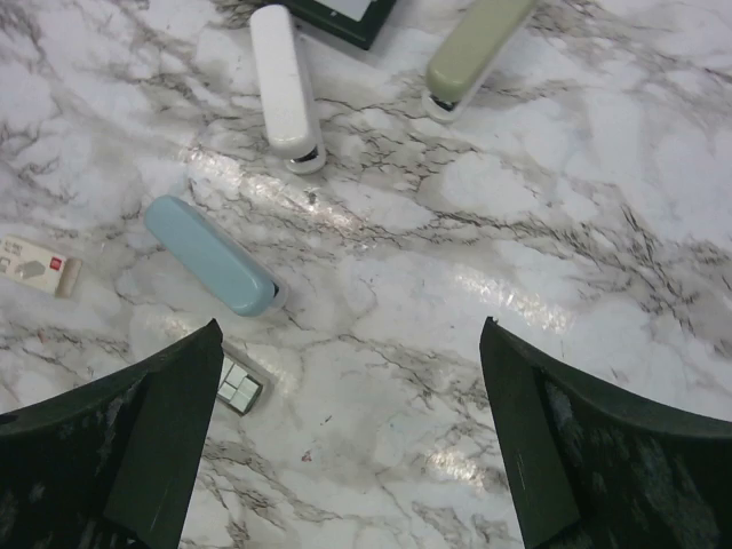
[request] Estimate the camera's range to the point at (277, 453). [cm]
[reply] 30.9
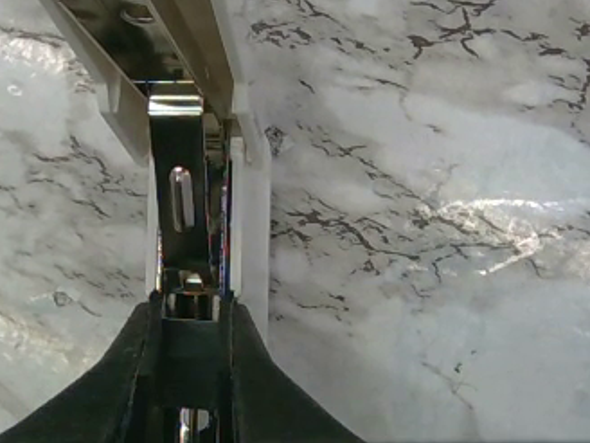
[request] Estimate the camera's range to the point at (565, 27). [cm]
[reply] 17.7
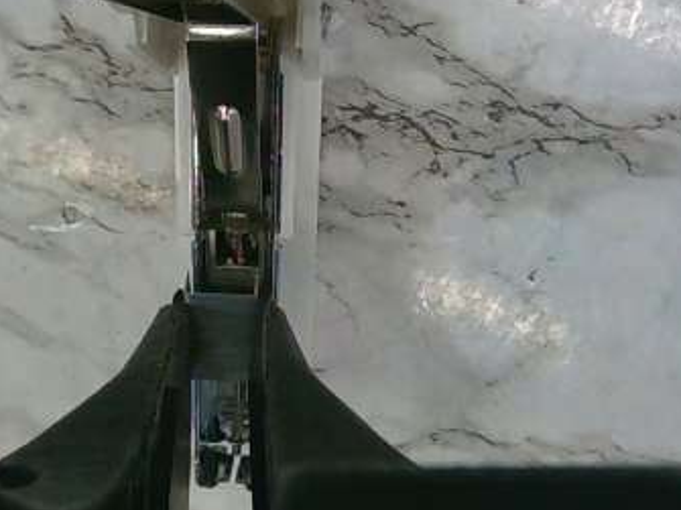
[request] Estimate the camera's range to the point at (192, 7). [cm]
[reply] 10.0
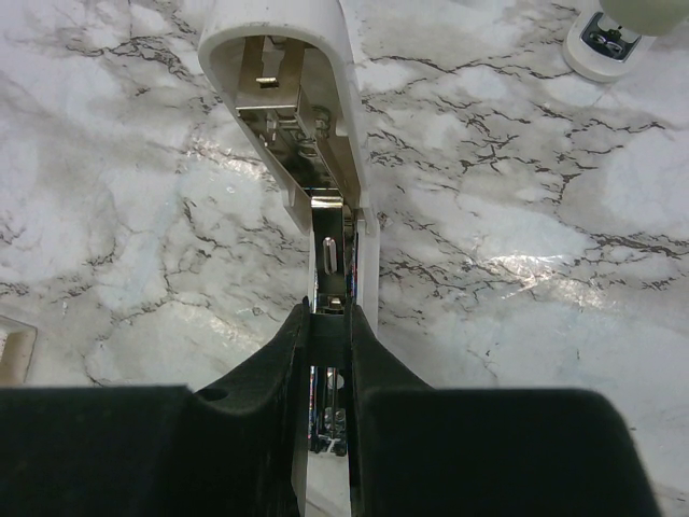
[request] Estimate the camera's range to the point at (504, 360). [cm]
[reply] 17.7
